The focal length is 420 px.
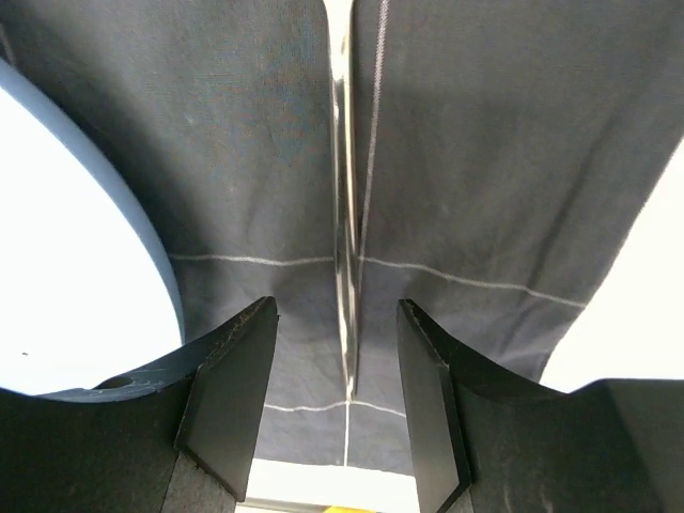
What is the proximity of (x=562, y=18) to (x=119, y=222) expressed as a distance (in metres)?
0.117

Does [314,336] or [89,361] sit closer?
[314,336]

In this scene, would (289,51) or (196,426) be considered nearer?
(196,426)

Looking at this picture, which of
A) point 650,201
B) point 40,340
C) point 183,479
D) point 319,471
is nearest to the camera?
point 183,479

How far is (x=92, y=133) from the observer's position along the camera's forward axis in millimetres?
117

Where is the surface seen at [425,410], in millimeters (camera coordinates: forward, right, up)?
(94, 17, -35)

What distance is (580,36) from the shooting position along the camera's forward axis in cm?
9.1

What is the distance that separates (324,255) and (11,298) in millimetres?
134

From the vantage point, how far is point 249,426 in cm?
11.5

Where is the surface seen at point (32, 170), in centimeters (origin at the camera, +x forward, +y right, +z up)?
(12.3, -9.5, 2.5)

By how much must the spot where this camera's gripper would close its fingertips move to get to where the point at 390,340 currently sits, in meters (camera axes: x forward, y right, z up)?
(0.012, 0.021, -0.014)

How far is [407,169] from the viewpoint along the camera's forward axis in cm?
11.5

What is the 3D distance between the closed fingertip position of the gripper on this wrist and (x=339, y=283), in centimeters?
1.0

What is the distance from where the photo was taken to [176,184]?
0.126 meters

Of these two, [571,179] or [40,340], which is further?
[40,340]

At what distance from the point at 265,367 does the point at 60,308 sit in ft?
0.320

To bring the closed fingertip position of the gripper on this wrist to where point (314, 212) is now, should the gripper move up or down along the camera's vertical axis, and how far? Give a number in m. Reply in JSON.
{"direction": "up", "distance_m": 0.032}

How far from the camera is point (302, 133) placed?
11.2 centimetres

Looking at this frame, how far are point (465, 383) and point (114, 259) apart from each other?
0.125 metres

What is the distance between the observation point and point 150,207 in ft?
0.433

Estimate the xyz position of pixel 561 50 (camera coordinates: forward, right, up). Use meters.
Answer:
(0.093, 0.047, 0.045)

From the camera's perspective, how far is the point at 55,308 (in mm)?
168

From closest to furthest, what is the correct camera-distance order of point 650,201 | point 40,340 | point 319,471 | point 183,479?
point 183,479, point 650,201, point 40,340, point 319,471

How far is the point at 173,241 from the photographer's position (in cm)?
14.0

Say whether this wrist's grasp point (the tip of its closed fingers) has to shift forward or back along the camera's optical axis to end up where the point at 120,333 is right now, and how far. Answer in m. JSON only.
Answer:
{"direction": "forward", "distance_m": 0.026}
